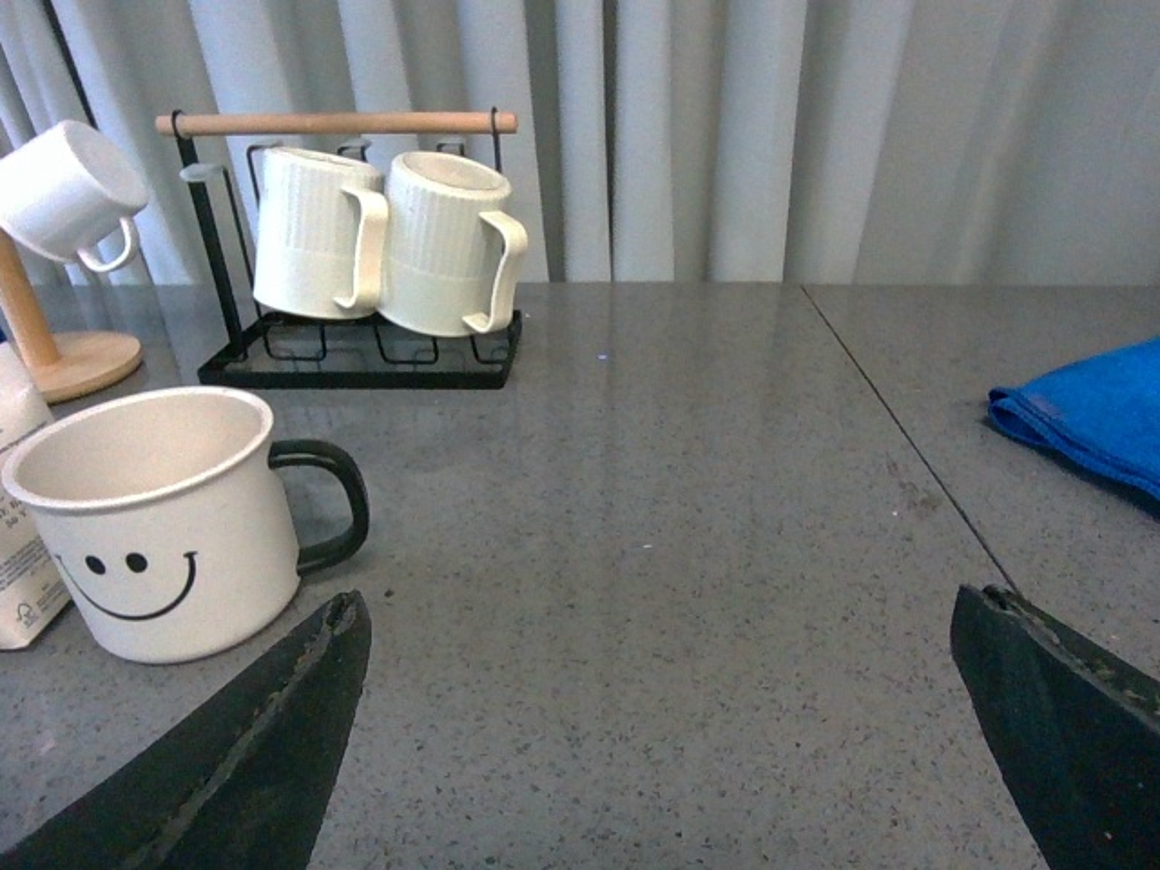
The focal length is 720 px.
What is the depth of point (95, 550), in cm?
25.2
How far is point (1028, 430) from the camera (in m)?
0.44
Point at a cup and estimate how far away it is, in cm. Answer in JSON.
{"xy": [154, 515], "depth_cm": 25.0}
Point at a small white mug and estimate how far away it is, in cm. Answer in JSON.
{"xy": [71, 189], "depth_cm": 45.9}
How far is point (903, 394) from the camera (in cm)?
50.5
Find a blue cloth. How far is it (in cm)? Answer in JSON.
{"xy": [1088, 425], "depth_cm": 41.6}
